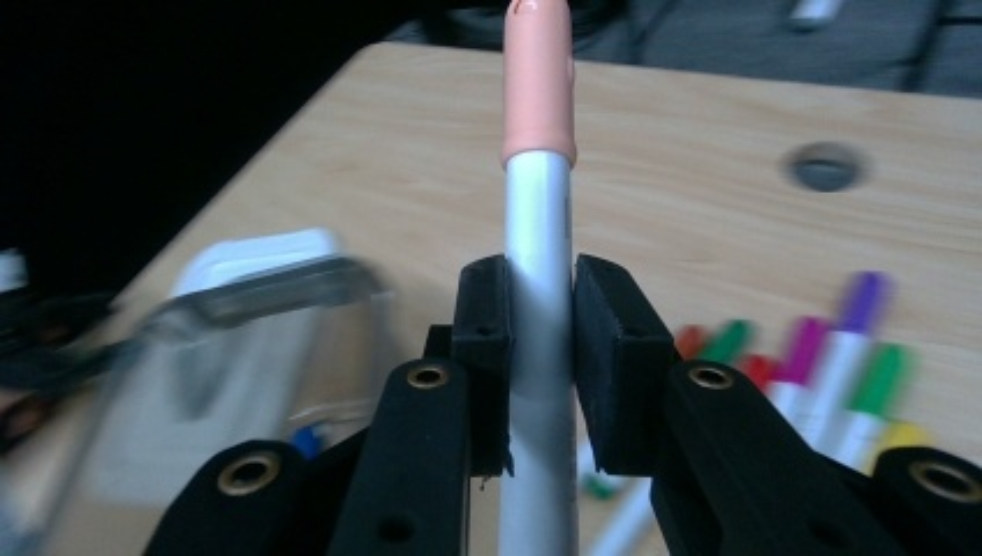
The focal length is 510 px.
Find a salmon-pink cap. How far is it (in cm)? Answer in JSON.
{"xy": [538, 79], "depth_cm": 11.6}
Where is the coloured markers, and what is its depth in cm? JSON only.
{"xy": [834, 357], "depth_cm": 26.9}
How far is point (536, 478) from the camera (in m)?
0.088
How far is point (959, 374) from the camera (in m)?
0.260
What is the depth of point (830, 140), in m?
0.365
